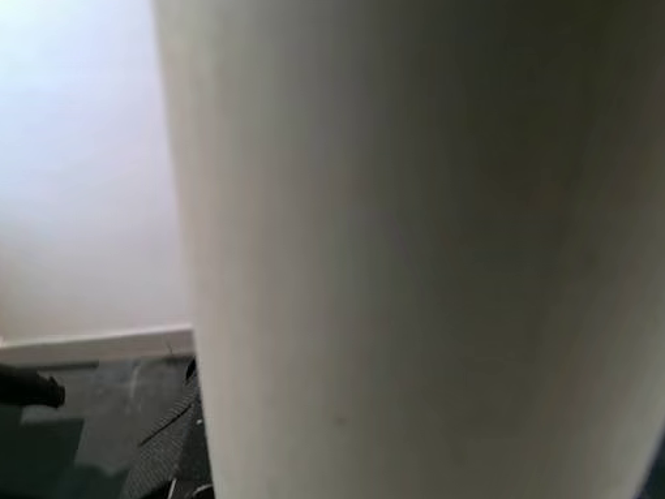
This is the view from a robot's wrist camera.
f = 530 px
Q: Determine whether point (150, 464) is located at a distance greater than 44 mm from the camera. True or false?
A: True.
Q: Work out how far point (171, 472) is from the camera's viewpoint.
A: Around 64 mm.
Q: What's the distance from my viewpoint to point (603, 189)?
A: Around 42 mm.
